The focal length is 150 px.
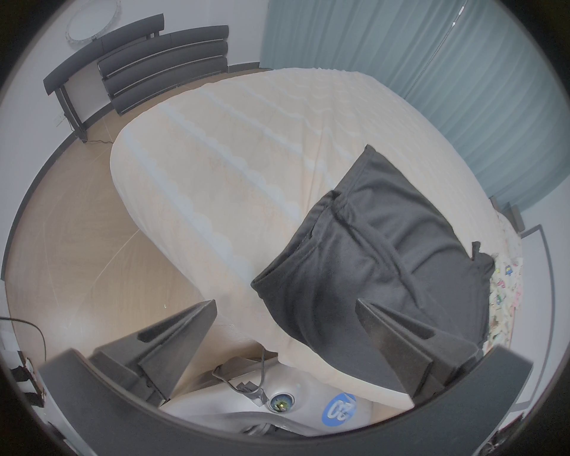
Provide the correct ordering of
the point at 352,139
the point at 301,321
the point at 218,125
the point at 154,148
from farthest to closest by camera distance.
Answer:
the point at 352,139 → the point at 218,125 → the point at 154,148 → the point at 301,321

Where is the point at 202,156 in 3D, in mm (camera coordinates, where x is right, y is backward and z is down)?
(-97, -162, -86)

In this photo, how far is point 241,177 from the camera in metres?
0.163

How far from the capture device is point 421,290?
5.97 inches

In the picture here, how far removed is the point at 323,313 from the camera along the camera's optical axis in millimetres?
131

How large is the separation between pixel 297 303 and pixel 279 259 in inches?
1.71

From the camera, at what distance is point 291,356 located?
134 mm

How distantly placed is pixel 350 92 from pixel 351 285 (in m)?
0.569

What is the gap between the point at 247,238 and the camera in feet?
0.463

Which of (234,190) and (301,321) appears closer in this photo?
(301,321)

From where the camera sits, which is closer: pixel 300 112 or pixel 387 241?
pixel 387 241

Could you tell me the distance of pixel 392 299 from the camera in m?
0.140

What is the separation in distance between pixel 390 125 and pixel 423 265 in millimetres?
403

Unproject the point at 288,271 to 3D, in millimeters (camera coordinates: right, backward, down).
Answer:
(4, -135, 38)

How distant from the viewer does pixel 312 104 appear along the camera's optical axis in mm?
268

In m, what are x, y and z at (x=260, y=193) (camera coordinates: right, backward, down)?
(-0.025, -0.161, -0.037)

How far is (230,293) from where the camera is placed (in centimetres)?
13.0

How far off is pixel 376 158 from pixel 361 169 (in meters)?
0.057

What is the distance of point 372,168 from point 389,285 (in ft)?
0.556

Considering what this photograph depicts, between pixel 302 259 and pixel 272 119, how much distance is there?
221mm

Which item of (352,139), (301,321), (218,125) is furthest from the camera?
(352,139)

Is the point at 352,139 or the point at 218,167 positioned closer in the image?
the point at 218,167

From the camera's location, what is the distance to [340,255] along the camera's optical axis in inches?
5.84
